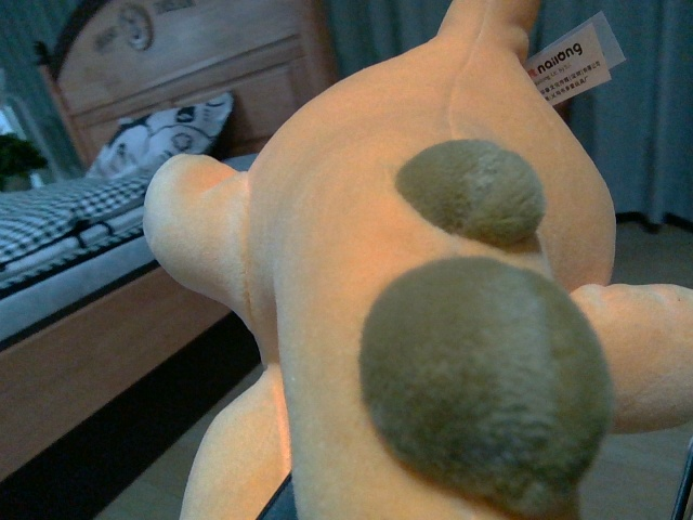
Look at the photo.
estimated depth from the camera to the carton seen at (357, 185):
Not in view
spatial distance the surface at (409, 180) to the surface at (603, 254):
8.5 cm
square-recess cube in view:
False
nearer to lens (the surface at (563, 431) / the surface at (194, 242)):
The surface at (563, 431)
